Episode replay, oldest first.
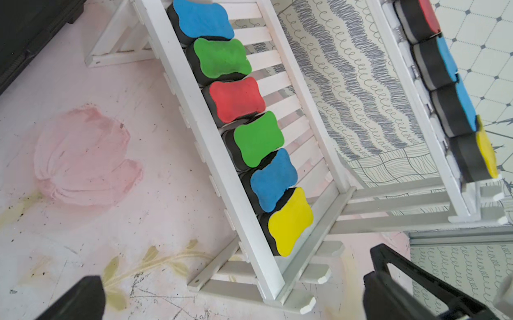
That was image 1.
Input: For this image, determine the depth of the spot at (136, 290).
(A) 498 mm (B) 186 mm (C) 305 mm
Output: C
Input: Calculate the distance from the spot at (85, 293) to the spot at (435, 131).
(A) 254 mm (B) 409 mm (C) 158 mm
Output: A
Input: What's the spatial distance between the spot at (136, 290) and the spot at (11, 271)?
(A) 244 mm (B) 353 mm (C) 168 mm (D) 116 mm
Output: D
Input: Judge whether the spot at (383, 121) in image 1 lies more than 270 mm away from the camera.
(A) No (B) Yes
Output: B
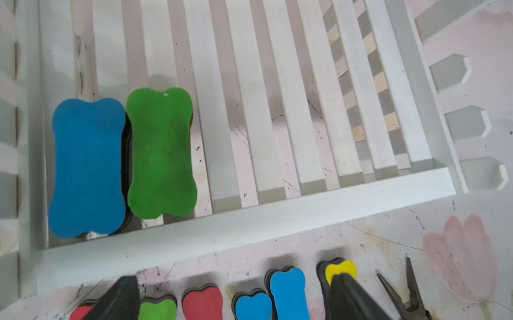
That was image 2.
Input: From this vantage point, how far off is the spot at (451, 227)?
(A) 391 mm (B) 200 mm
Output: A
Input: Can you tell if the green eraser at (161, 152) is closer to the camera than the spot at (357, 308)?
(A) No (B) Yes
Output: A
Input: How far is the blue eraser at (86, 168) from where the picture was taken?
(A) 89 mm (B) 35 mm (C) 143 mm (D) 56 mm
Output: C
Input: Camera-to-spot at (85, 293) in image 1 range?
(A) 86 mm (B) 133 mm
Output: A
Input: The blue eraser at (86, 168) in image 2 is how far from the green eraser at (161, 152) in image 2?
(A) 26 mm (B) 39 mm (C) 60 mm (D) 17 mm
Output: B
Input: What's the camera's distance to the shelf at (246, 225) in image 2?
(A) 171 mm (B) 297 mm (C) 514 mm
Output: A
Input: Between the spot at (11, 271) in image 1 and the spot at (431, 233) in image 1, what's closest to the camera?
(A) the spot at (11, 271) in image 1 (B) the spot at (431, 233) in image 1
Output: A
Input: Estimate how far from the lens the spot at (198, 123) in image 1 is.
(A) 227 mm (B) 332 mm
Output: A
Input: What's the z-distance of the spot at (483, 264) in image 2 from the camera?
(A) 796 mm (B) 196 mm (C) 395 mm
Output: C
